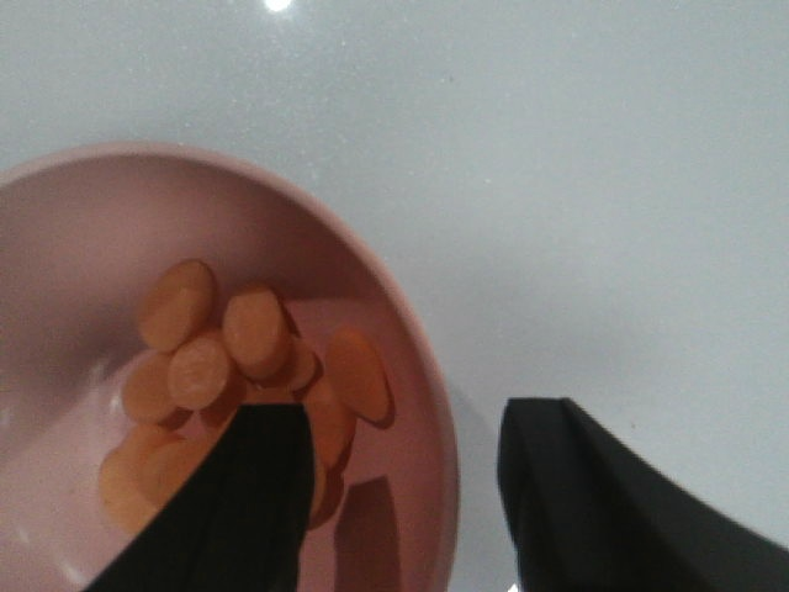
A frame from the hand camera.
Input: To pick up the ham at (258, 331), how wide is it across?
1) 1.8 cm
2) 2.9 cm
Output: 1
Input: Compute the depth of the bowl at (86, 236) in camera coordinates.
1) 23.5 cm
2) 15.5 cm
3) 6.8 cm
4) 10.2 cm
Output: 2
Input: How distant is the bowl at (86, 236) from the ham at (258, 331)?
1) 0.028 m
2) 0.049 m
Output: 2
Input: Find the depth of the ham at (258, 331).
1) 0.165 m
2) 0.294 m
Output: 1
